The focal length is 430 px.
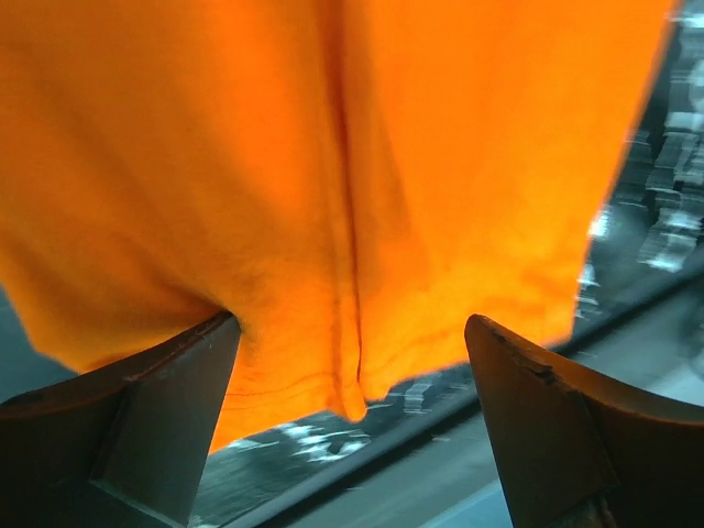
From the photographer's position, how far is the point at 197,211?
0.389ft

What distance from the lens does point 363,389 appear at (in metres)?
0.193

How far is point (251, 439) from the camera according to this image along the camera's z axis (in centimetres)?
19.8

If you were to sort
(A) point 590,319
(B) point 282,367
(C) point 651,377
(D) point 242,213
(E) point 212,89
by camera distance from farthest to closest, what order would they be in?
(C) point 651,377 → (A) point 590,319 → (B) point 282,367 → (D) point 242,213 → (E) point 212,89

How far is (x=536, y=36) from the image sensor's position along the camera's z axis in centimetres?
12.8

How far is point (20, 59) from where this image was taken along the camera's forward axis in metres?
0.088

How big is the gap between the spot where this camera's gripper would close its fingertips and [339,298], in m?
0.012

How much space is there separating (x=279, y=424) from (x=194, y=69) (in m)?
0.143

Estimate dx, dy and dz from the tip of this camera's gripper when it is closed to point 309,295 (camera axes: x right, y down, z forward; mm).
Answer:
(-14, -10, 2)

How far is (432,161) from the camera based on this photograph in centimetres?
14.1

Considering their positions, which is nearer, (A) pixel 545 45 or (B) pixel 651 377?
(A) pixel 545 45

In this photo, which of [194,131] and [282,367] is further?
[282,367]

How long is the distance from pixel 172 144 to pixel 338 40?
0.162ft

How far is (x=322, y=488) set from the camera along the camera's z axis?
0.255 metres

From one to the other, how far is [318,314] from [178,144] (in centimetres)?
7.6

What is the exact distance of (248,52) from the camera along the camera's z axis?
0.101 meters

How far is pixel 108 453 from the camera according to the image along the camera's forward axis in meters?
0.074

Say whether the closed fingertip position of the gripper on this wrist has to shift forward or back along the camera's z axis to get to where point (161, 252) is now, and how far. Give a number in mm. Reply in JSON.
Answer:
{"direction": "back", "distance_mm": 27}

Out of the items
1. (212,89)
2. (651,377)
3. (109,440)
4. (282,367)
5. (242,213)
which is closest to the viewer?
(109,440)

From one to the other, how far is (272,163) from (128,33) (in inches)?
1.73

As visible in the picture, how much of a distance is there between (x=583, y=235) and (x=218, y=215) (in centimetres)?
15.7

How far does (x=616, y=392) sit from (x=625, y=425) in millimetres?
22

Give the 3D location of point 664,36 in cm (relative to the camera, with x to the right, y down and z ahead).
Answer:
(10.7, -7.9, 14.6)

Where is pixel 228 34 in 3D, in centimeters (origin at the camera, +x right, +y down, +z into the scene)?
(-2.9, -5.4, 9.8)

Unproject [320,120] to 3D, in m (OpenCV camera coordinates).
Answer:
(-0.009, -0.041, 0.118)

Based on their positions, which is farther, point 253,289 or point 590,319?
point 590,319

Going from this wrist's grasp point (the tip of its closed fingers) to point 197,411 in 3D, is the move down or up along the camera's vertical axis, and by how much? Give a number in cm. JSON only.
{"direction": "down", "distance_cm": 1.9}
